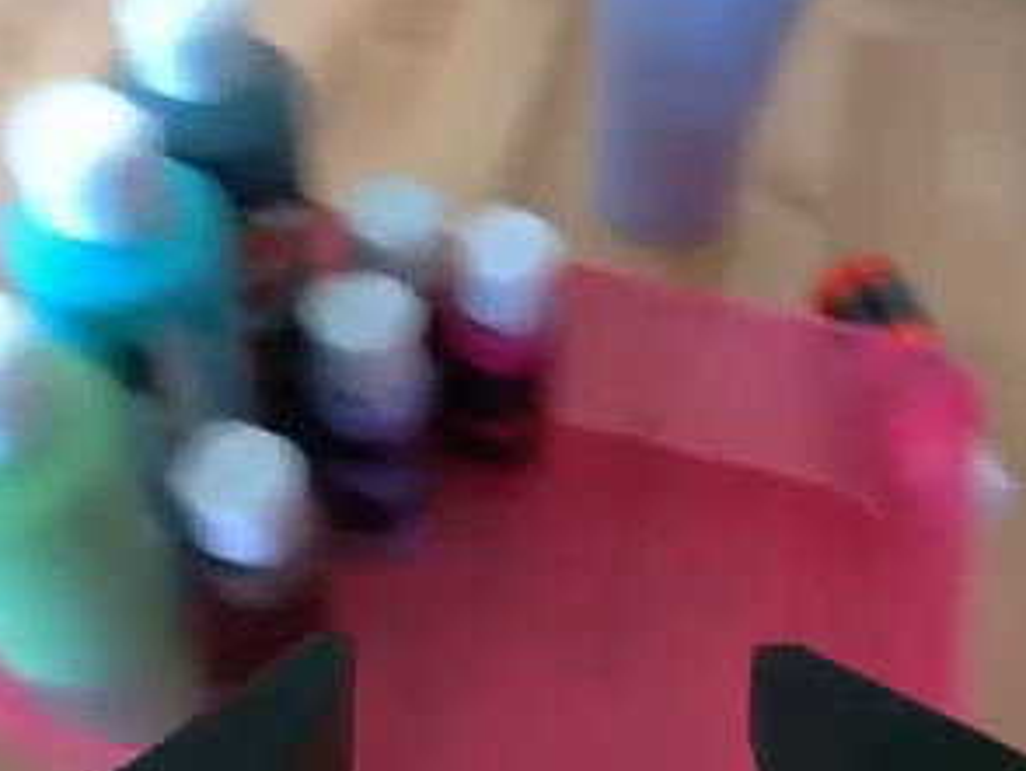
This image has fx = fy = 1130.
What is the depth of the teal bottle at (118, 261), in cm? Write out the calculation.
Real size ~ 6.7 cm
Edges: (103, 85), (130, 388)
Size in pixels = sqrt((130 - 103)**2 + (388 - 85)**2) = 304 px
Depth = focal length * real size / size in pixels = 1130 * 6.7 / 304 = 24.9 cm
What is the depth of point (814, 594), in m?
0.36
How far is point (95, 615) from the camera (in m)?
0.25
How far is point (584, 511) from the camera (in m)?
0.38
